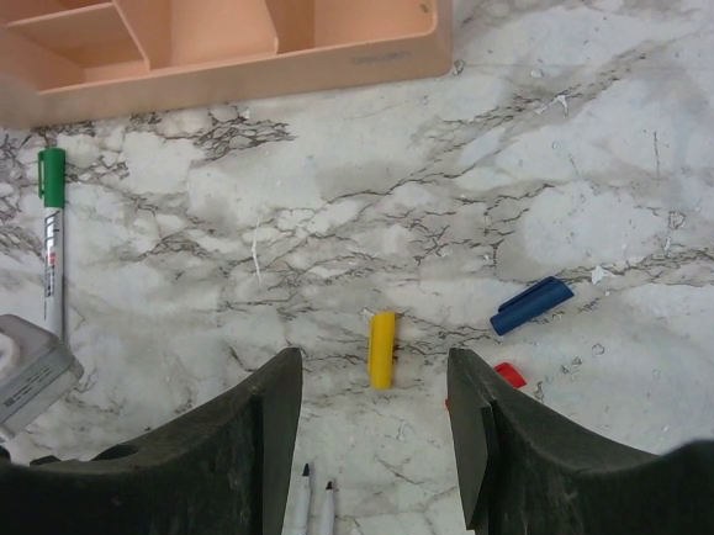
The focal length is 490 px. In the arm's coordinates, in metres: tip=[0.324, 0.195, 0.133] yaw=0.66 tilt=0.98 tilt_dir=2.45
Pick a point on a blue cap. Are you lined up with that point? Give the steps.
Blue cap: pixel (549, 292)
Spot straight below the gripper: (446, 345)
Gap right in the image: about 0.052 m
Gap up in the image: about 0.027 m
Image right, in the arm's axes = (cos(yaw), sin(yaw)) = (cos(0.66), sin(0.66)) = (0.790, 0.613)
Image up, in the arm's axes = (-sin(yaw), cos(yaw)) = (-0.613, 0.790)
Move = gap right * image right + gap up * image up = 0.052 * (0.790, 0.613) + 0.027 * (-0.613, 0.790) = (0.025, 0.053) m
Goal = tip + move = (0.324, 0.195) + (0.025, 0.053) = (0.349, 0.248) m
Length of the move = sqrt(0.025^2 + 0.053^2) = 0.059 m
Lined up (within 0.02 m)? 0.059 >= 0.02, so no
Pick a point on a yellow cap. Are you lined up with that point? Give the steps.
Yellow cap: pixel (382, 326)
Spot straight below the gripper: (446, 345)
Gap right in the image: about -0.033 m
Gap up in the image: about 0.011 m
Image right, in the arm's axes = (cos(yaw), sin(yaw)) = (cos(0.66), sin(0.66)) = (0.790, 0.613)
Image up, in the arm's axes = (-sin(yaw), cos(yaw)) = (-0.613, 0.790)
Move = gap right * image right + gap up * image up = -0.033 * (0.790, 0.613) + 0.011 * (-0.613, 0.790) = (-0.033, -0.012) m
Goal = tip + move = (0.324, 0.195) + (-0.033, -0.012) = (0.291, 0.183) m
Length of the move = sqrt((-0.033)^2 + (-0.012)^2) = 0.035 m
Lined up (within 0.02 m)? 0.035 >= 0.02, so no
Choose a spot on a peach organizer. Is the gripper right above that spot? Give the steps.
Peach organizer: pixel (80, 61)
Spot straight below the gripper: (446, 345)
Gap right in the image: about -0.226 m
Gap up in the image: about 0.178 m
Image right, in the arm's axes = (cos(yaw), sin(yaw)) = (cos(0.66), sin(0.66)) = (0.790, 0.613)
Image up, in the arm's axes = (-sin(yaw), cos(yaw)) = (-0.613, 0.790)
Move = gap right * image right + gap up * image up = -0.226 * (0.790, 0.613) + 0.178 * (-0.613, 0.790) = (-0.288, 0.002) m
Goal = tip + move = (0.324, 0.195) + (-0.288, 0.002) = (0.036, 0.197) m
Length of the move = sqrt((-0.288)^2 + 0.002^2) = 0.288 m
Lined up (within 0.02 m)? 0.288 >= 0.02, so no
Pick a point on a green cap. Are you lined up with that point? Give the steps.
Green cap: pixel (53, 157)
Spot straight below the gripper: (446, 345)
Gap right in the image: about -0.268 m
Gap up in the image: about 0.127 m
Image right, in the arm's axes = (cos(yaw), sin(yaw)) = (cos(0.66), sin(0.66)) = (0.790, 0.613)
Image up, in the arm's axes = (-sin(yaw), cos(yaw)) = (-0.613, 0.790)
Move = gap right * image right + gap up * image up = -0.268 * (0.790, 0.613) + 0.127 * (-0.613, 0.790) = (-0.290, -0.064) m
Goal = tip + move = (0.324, 0.195) + (-0.290, -0.064) = (0.034, 0.131) m
Length of the move = sqrt((-0.290)^2 + (-0.064)^2) = 0.297 m
Lined up (within 0.02 m)? 0.297 >= 0.02, so no
